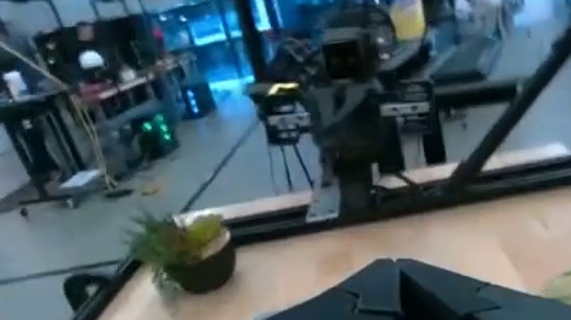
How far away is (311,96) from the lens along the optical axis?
1.530ft

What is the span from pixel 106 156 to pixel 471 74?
12.008ft

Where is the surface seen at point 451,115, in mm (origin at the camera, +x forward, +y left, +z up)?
(1066, -397, 107)

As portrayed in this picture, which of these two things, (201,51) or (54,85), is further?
(201,51)

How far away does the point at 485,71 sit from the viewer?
1.03m

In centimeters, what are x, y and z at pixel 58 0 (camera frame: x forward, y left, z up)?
(451.5, 200.0, 141.3)

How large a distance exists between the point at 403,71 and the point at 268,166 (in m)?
2.48

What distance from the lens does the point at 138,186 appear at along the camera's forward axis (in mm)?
3990

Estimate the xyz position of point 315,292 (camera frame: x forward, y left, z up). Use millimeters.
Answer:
(545, -37, -160)

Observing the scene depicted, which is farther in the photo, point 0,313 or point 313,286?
point 0,313

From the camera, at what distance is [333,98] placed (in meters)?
0.46

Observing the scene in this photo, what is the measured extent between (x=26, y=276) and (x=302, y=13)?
2534mm

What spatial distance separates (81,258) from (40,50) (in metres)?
1.95

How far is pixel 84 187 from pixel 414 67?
3.38m

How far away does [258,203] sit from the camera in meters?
0.85

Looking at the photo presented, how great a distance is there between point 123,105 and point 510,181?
4.13 meters

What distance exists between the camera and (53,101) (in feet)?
13.26

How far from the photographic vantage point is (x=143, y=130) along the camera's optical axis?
172.86 inches

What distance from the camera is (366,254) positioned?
588mm

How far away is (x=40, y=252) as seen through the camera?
3.20 meters

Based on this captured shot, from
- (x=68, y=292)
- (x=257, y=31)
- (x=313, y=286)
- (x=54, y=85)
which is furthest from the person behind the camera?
(x=54, y=85)

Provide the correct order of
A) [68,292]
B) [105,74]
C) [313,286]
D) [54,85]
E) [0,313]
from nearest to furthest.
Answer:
[313,286] < [68,292] < [0,313] < [54,85] < [105,74]
